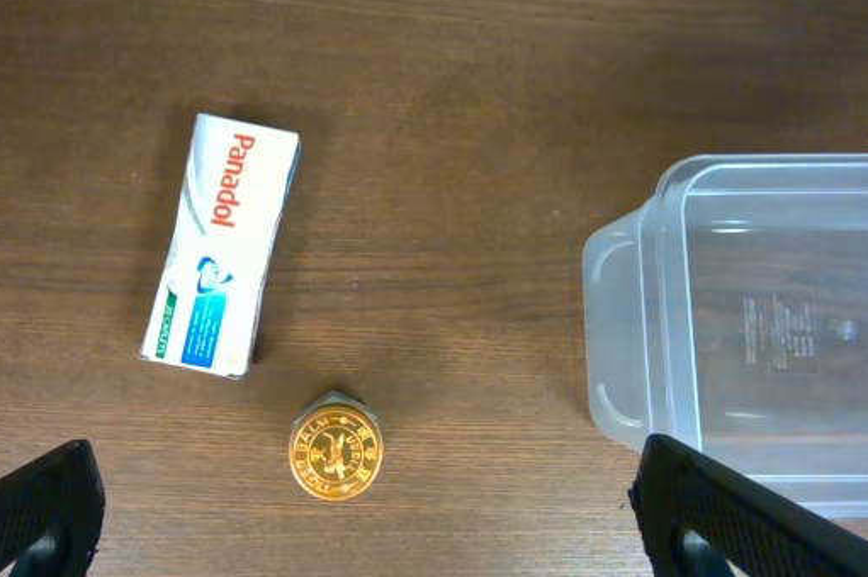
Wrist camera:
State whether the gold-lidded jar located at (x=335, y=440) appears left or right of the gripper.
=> Left
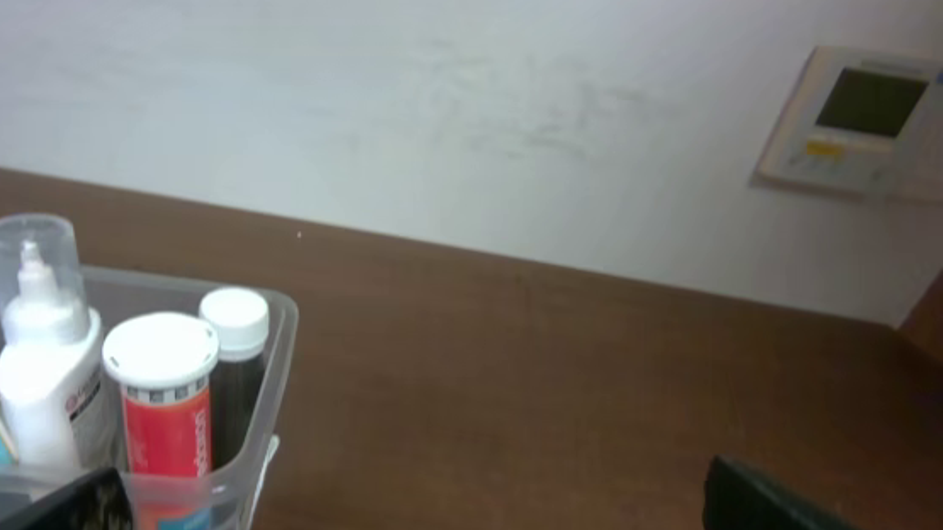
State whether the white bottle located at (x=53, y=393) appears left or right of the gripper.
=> Left
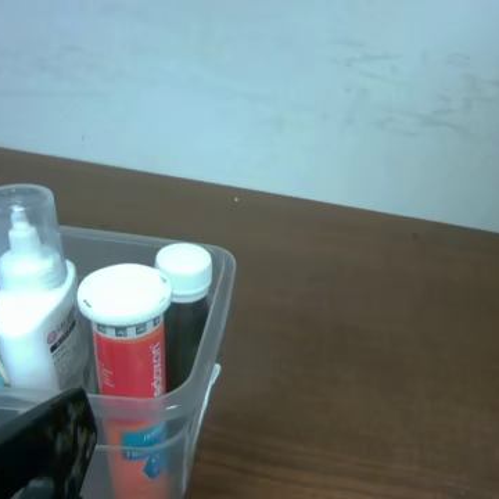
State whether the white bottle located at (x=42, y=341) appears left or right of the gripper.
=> Left
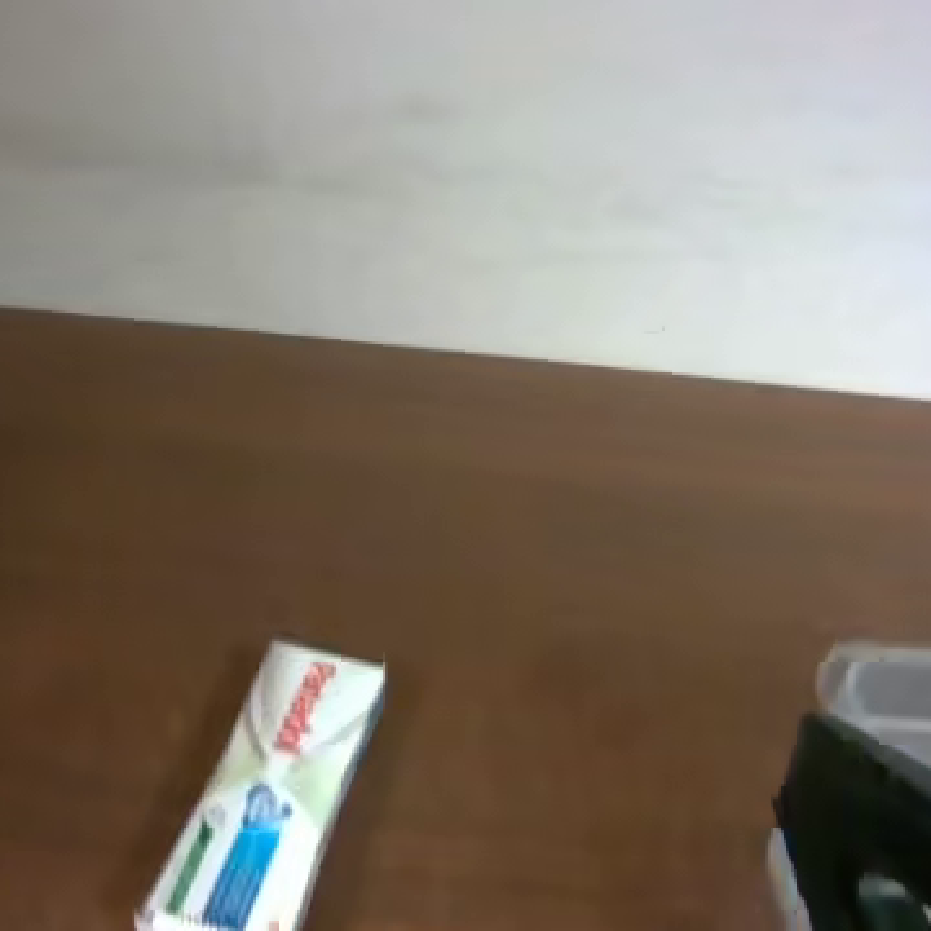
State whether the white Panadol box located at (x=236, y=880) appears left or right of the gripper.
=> Left
